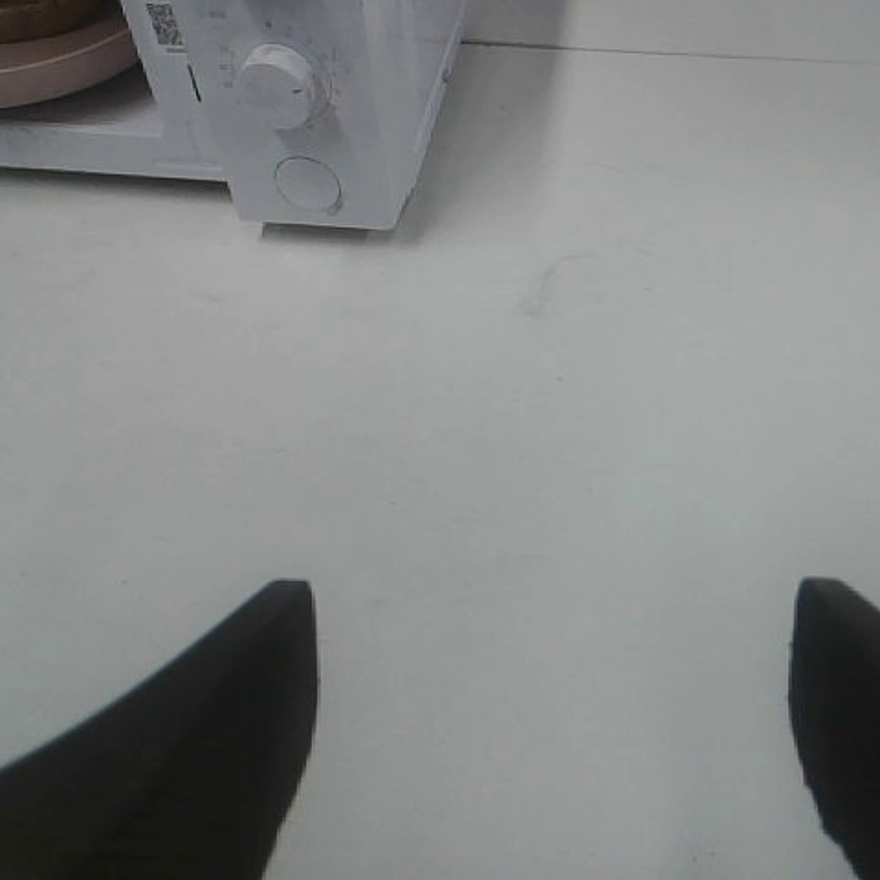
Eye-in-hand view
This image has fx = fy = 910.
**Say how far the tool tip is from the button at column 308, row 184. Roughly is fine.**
I'd put it at 43 centimeters.

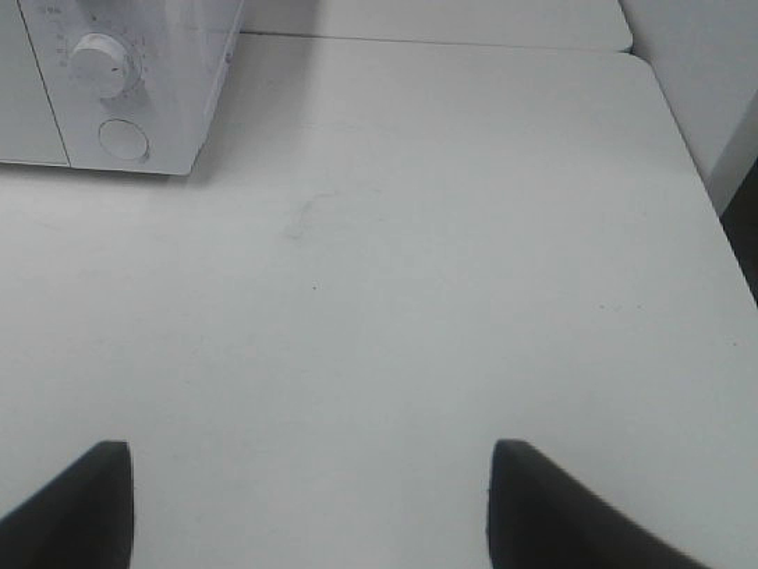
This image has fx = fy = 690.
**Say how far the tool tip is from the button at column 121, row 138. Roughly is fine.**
I'd put it at 43 centimeters.

